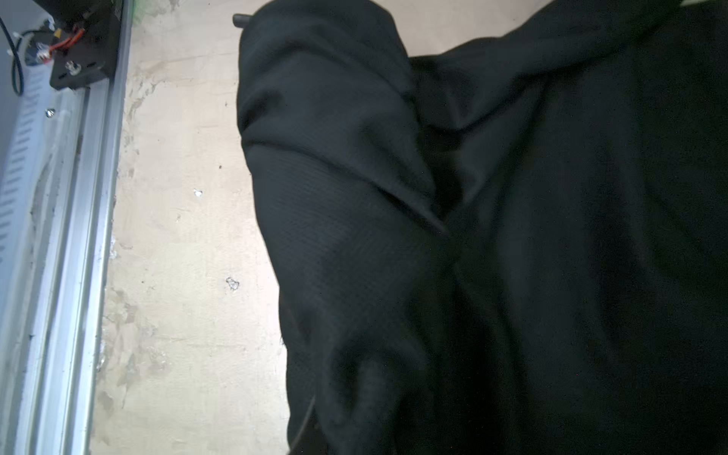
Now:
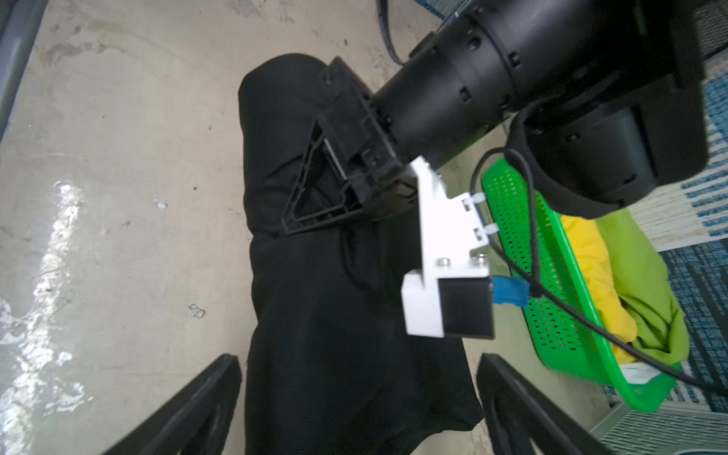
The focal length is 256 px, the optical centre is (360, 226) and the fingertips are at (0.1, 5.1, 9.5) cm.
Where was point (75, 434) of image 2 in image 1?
[164, 392]
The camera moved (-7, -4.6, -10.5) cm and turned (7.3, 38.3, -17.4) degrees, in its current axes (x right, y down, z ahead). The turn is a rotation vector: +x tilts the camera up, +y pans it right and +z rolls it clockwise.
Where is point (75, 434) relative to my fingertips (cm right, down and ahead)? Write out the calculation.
Match in image 1: (164, 392)
Lens distortion: small
With the camera's turn undone = (164, 392) rotated by (-7.3, -38.3, 17.4) degrees = (-1462, 755)
Shift in x = -1462 - 75 = -1537 px
Pixels from centre = -1462 - 360 = -1822 px
Depth = (focal length · move right - pixels from centre · move ahead) / shift = (256 · (-7) - (-1822) · (-10.5)) / (-1537) = (-1792 - 19131) / (-1537) = -20923 / (-1537) = 13.6 cm
Right of the camera ≈ -15.2 cm
Down from the camera ≈ 10.4 cm
Offset = (right, down, depth) - fingertips = (-15.2, 10.4, 13.6) - (0.1, 5.1, 9.5) = (-15.3, 5.3, 4.1) cm
Would the fingertips close on that exact spot? no
